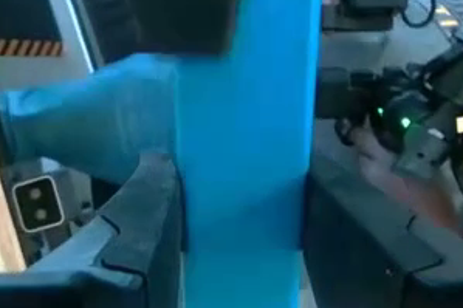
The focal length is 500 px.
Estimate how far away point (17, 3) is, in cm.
181.7
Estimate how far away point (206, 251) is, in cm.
9.4
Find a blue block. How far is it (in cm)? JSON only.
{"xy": [242, 92], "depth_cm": 8.5}
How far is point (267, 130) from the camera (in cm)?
8.8
